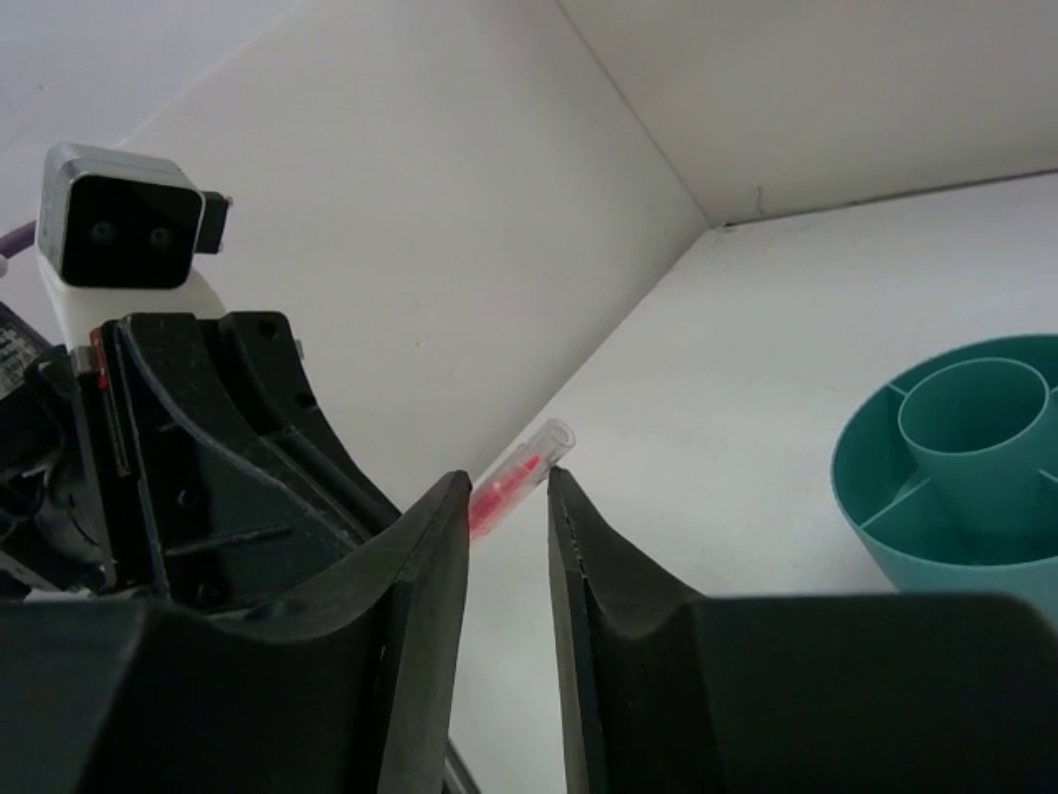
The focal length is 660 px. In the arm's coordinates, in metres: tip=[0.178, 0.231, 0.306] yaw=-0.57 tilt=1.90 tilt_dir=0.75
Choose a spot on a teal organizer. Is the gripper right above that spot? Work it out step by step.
Teal organizer: pixel (946, 459)
Spot straight below the gripper: (509, 485)
Error right in the image ≈ 0.110 m
Error up in the image ≈ 0.121 m
Image right, in the arm's axes = (cos(yaw), sin(yaw)) = (cos(-0.57), sin(-0.57)) = (0.842, -0.540)
Image up, in the arm's axes = (-sin(yaw), cos(yaw)) = (0.540, 0.842)
Move = error right × image right + error up × image up = 0.110 × (0.842, -0.540) + 0.121 × (0.540, 0.842) = (0.158, 0.042) m
Goal = tip + move = (0.178, 0.231) + (0.158, 0.042) = (0.336, 0.273) m
Length of the move = √(0.158² + 0.042²) = 0.163 m
Lined up (within 0.02 m)? 0.163 ≥ 0.02, so no
